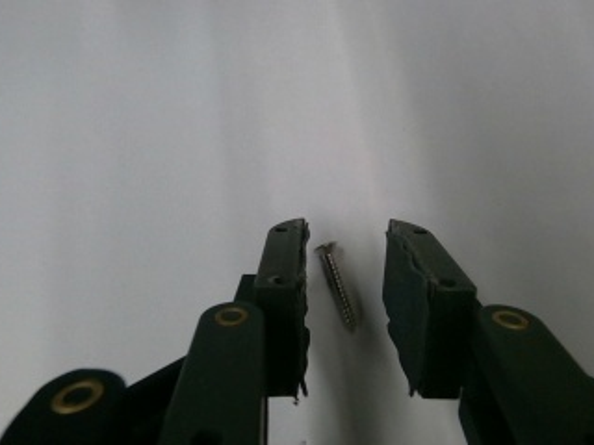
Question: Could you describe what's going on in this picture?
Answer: A dark two-fingered gripper reaches in from the bottom of the view over a plain, pale surface. A small metal screw lies between its open fingers, and the rest of the surface looks bare.

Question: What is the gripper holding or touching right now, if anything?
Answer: Nothing; its fingers are open.

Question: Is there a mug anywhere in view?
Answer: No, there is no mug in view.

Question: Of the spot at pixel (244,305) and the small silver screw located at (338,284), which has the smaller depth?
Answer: spot at pixel (244,305)

